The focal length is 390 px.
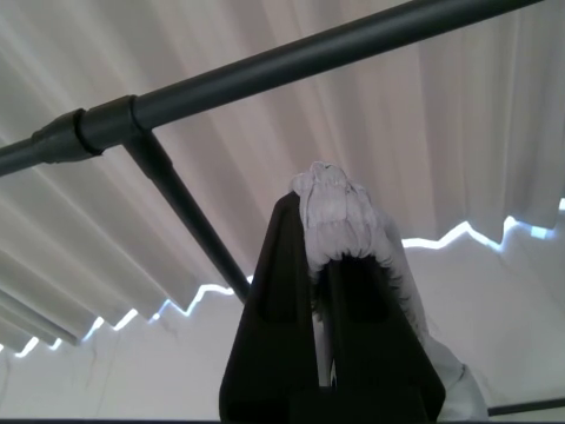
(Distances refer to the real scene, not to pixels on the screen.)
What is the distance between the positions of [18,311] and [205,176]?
1.015 m

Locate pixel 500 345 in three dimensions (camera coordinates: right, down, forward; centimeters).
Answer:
(64.4, 39.5, 112.5)

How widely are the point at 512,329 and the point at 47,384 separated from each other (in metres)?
1.724

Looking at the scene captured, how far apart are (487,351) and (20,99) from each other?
4.762 feet

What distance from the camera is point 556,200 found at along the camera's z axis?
1.200m

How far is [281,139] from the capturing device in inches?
42.08

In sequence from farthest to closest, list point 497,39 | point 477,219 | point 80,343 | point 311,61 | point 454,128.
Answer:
point 80,343
point 477,219
point 454,128
point 497,39
point 311,61

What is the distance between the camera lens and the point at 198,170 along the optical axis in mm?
1107

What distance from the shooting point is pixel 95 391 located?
4.693ft

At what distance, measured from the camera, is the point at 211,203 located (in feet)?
3.908

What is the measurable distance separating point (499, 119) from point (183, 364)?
1306mm

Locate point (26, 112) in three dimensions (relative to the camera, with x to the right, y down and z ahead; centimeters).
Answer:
(-65.4, -25.4, 95.1)

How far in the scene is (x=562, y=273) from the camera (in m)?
1.207

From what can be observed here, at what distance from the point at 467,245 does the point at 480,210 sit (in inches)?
6.16

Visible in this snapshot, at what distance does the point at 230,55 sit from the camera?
884mm

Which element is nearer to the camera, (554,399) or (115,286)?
(554,399)

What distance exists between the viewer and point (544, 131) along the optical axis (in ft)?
3.480

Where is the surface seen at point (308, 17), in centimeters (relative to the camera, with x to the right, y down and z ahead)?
(5.8, -42.7, 83.4)

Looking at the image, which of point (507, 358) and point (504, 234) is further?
point (504, 234)

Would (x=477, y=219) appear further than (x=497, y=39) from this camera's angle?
Yes

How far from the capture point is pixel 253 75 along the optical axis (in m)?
0.206

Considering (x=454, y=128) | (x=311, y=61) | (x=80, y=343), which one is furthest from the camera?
(x=80, y=343)

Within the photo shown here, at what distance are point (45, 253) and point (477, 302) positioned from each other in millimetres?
1466
